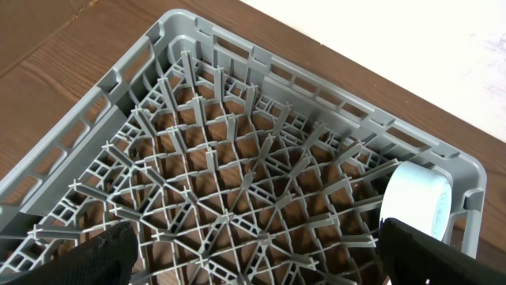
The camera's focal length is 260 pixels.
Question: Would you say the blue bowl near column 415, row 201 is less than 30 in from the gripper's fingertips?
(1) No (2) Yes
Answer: 2

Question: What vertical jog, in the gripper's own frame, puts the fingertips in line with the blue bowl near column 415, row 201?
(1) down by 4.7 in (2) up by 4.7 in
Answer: 1

